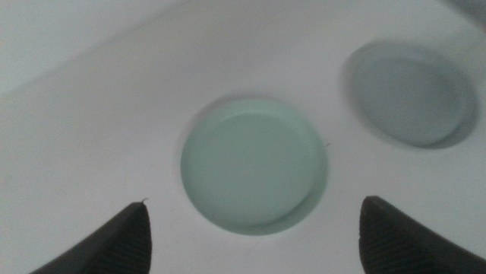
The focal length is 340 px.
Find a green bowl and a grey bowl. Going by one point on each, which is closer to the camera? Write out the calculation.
Green bowl: pixel (254, 169), depth ≈ 44.8 cm
Grey bowl: pixel (414, 90), depth ≈ 52.3 cm
Compare the depths: 44.8 < 52.3
Closer: green bowl
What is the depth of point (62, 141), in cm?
46.7
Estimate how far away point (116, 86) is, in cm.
51.4
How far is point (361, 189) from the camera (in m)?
0.44
